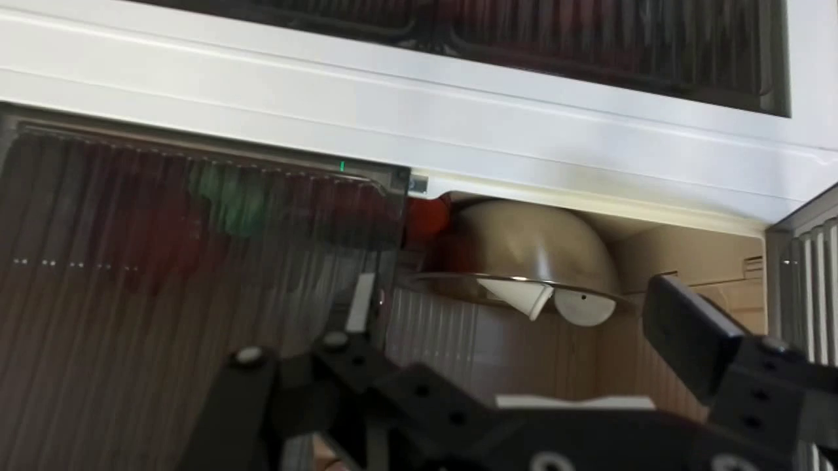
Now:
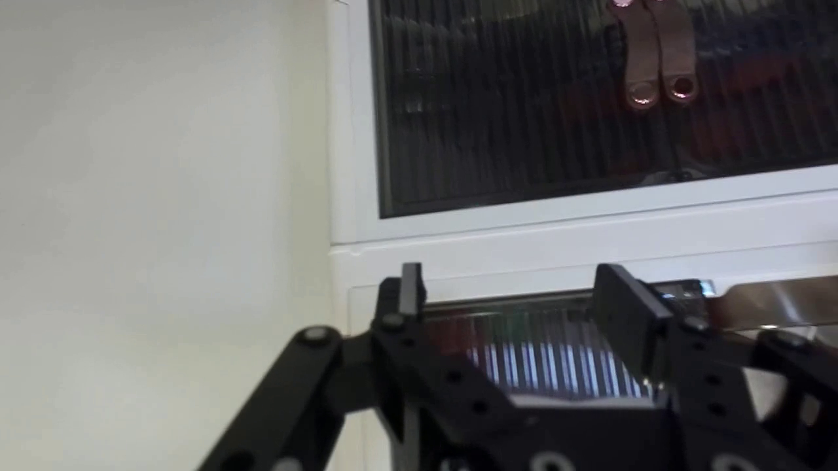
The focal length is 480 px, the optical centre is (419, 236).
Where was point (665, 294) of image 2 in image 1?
[361, 177]
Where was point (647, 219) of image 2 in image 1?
[369, 81]
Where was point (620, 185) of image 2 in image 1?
[354, 33]
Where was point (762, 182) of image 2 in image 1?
[512, 77]
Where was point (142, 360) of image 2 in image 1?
out of view
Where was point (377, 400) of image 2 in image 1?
on the gripper
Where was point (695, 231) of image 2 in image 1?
[421, 111]
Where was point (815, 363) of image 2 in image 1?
on the gripper
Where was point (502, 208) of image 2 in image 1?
[192, 14]
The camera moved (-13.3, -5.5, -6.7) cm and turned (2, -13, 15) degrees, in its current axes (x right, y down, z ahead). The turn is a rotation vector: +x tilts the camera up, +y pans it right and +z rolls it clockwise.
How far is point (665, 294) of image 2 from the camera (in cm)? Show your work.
Match in image 1: (361, 177)
Lens distortion: small
Corrected for the turn = (361, 177) rotated by (-2, 13, -15) degrees = (458, 197)
Disparity in x = 458 - 665 = -207 px
Pixels from centre = 458 - 419 = 39 px
Depth = (focal length * move right - pixels from centre * move ahead) / disparity = (480 * (-13.3) - 39 * (-6.7)) / (-207) = (-6384 - (-261.3)) / (-207) = -6122.7 / (-207) = 29.6 cm
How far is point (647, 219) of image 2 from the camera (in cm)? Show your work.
Match in image 1: (369, 81)
Lens distortion: small
Corrected for the turn = (369, 81) rotated by (-2, 13, -15) degrees = (441, 104)
Disparity in x = 441 - 647 = -206 px
Pixels from centre = 441 - 419 = 22 px
Depth = (focal length * move right - pixels from centre * move ahead) / disparity = (480 * (-13.3) - 22 * (-6.7)) / (-206) = (-6384 - (-147.4)) / (-206) = -6236.6 / (-206) = 30.3 cm
